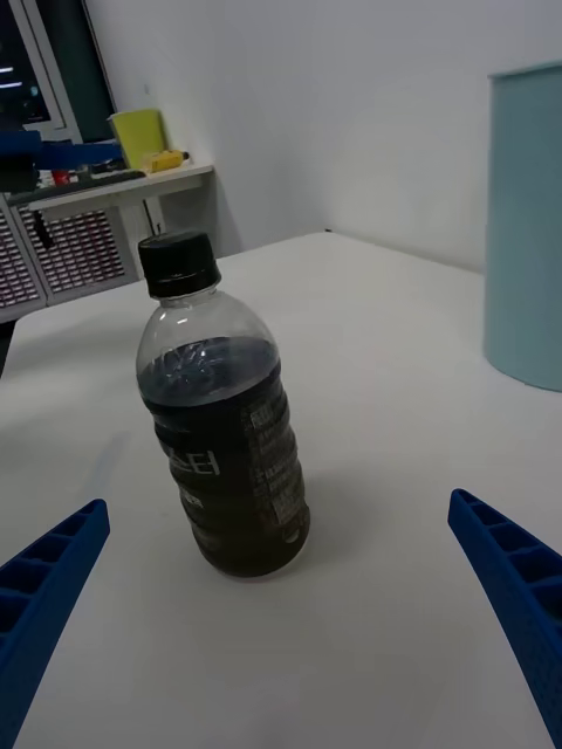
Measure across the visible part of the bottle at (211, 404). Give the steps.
Actual size ≈ 6.3 cm
Opposite edges: (152, 416), (284, 391)
Size in pixels = √((284 − 152)² + (416 − 391)²) = 134 px
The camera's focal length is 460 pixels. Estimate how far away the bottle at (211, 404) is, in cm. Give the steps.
Depth = focal length × actual size / size in pixels = 460 × 6.3 / 134 = 21.6 cm
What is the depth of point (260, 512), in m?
0.233
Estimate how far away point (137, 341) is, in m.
0.592
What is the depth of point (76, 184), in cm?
152.6
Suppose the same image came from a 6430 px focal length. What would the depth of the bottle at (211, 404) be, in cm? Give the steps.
Depth = focal length × actual size / size in pixels = 6430 × 6.3 / 134 = 302.3 cm
